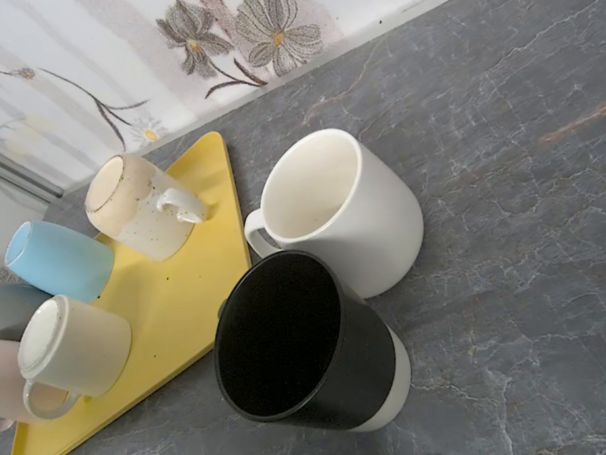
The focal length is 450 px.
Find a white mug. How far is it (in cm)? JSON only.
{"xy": [348, 220], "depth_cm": 26.9}
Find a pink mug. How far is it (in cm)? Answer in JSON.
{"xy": [5, 402], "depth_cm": 48.9}
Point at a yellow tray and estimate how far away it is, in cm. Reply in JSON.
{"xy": [168, 297], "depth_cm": 48.8}
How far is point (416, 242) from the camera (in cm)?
31.1
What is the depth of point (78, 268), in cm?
55.4
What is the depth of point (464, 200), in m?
0.319
